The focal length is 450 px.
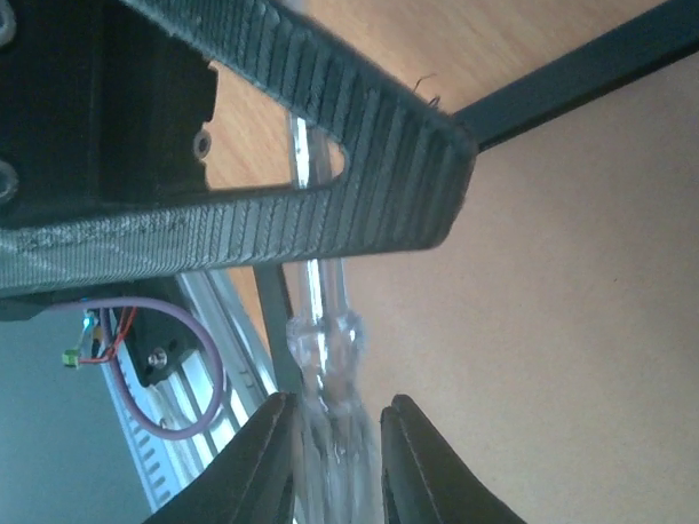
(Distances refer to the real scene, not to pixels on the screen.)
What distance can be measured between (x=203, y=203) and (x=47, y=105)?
0.032 m

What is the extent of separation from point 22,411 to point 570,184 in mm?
552

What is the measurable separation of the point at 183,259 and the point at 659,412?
16.9 centimetres

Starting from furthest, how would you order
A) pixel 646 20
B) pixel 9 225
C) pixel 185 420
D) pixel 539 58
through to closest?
1. pixel 185 420
2. pixel 539 58
3. pixel 646 20
4. pixel 9 225

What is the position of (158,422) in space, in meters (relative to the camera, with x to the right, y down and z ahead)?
(-0.142, 0.120, 0.331)

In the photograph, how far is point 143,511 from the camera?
1.140 feet

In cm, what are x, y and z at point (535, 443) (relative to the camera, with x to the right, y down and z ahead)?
(7.3, 7.1, 17.7)

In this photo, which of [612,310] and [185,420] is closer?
[612,310]

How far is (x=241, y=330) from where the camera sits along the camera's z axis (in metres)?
0.292

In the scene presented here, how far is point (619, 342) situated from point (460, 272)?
0.210 ft

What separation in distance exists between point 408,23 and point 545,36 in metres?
0.070

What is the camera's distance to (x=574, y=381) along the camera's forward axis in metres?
0.170

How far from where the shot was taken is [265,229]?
0.197 ft

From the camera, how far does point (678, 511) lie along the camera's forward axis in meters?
0.154

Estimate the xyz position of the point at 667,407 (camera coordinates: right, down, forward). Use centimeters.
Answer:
(10.9, 5.0, 15.5)

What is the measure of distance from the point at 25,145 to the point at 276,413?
0.058 m

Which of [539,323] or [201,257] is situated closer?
[201,257]

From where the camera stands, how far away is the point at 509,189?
0.613 feet

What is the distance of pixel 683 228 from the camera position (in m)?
0.153

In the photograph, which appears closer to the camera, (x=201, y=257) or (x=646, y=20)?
(x=201, y=257)

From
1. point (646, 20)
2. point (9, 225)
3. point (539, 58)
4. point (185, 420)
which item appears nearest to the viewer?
point (9, 225)

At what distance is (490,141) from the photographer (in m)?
0.187

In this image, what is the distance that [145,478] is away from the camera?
1.138ft
